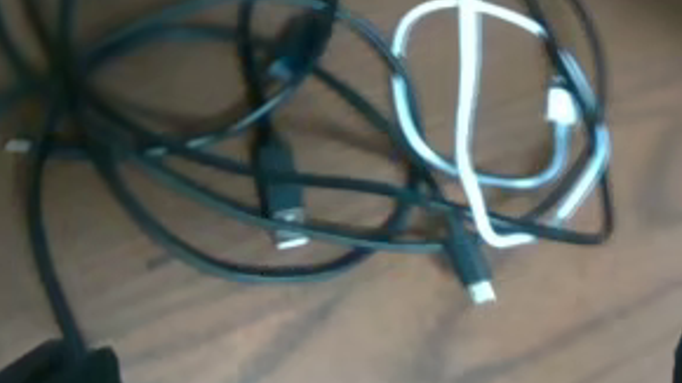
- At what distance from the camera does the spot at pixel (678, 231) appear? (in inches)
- It's 14.2 in away.
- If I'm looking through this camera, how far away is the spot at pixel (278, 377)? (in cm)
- Somewhere near 29.0 cm.
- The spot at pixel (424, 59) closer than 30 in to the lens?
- yes
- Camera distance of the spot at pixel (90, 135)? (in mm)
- The spot at pixel (90, 135) sits about 285 mm away.
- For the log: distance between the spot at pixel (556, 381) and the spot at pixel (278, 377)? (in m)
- Estimated: 0.118 m.
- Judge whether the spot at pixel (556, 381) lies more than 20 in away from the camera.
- no
